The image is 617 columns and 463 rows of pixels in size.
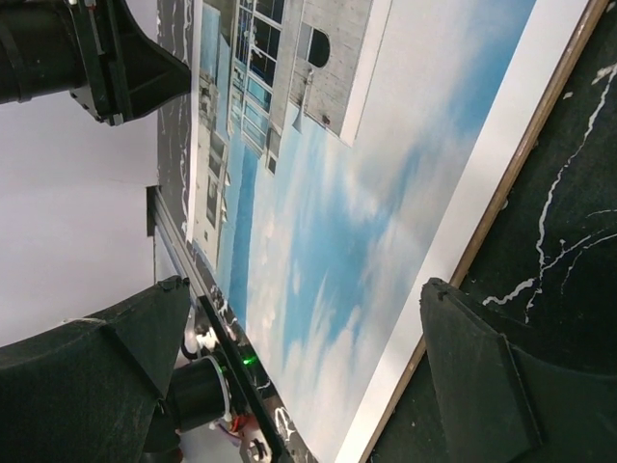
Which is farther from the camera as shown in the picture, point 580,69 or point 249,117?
point 249,117

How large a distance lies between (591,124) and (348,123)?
0.350ft

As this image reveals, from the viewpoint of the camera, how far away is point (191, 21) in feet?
1.207

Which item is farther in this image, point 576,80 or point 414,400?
point 414,400

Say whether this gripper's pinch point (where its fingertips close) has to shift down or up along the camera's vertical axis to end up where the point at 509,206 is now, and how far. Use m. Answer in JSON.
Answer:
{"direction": "up", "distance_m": 0.028}

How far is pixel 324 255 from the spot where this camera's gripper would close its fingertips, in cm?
8.8

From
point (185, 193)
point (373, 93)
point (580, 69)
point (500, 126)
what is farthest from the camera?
point (185, 193)

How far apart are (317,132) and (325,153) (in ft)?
0.043

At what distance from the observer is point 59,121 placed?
0.487 m

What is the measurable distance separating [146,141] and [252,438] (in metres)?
0.384

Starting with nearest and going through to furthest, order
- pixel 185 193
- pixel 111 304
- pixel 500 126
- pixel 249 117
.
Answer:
pixel 500 126
pixel 249 117
pixel 185 193
pixel 111 304

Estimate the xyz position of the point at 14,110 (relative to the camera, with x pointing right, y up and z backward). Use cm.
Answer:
(-31.6, 13.0, -45.9)

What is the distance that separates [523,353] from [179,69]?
34.9cm

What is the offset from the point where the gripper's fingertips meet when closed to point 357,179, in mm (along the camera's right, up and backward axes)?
(26, 44, -51)

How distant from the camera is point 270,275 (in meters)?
0.303

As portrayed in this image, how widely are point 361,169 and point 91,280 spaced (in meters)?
0.586

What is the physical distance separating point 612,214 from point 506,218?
3.3 cm

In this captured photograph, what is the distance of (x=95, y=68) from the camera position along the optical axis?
0.927 ft

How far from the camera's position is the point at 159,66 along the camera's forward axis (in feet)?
1.092

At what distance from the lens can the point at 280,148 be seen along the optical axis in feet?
0.852

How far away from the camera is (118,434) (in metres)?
0.097

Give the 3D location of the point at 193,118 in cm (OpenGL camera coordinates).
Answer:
(-10.5, 10.4, -38.7)

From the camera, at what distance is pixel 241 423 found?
423 millimetres

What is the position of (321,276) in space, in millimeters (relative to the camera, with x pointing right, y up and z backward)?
(8, -26, -243)

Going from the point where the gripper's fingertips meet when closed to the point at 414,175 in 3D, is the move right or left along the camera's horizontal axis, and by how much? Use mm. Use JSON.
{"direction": "right", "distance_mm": 45}

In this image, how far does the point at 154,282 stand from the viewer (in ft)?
2.315

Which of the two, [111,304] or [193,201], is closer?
[193,201]
